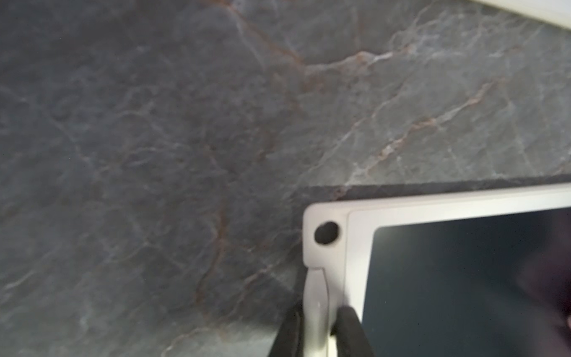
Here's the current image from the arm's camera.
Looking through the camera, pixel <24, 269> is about 7.9 centimetres away.
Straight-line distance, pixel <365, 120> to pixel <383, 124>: 0.6 centimetres.
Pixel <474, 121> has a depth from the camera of 7.9 centimetres.
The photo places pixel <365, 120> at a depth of 7.5 centimetres.
